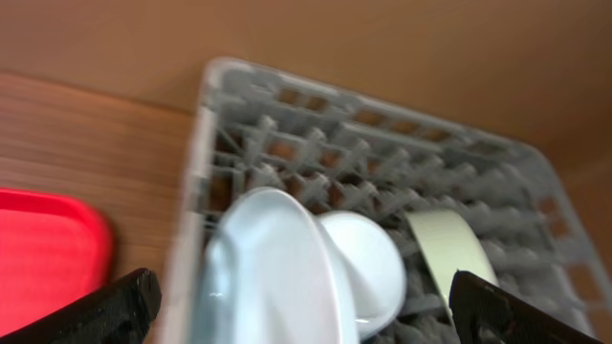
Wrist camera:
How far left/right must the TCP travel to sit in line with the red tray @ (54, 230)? left by 21.3 centimeters
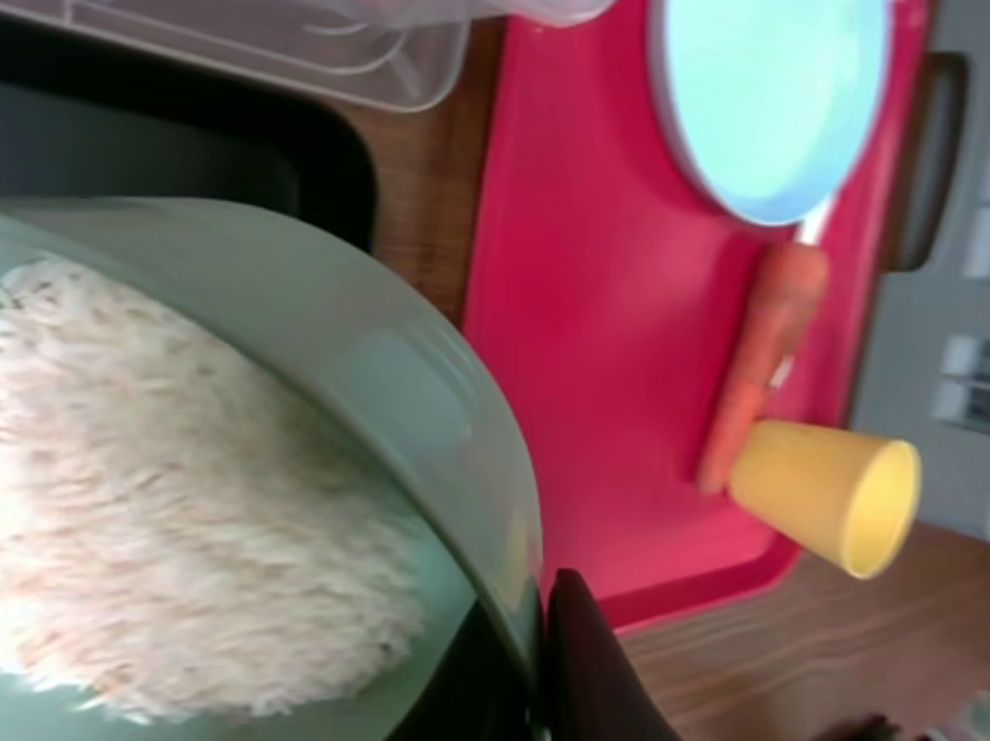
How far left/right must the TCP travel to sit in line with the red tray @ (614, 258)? right by 3.4 centimeters
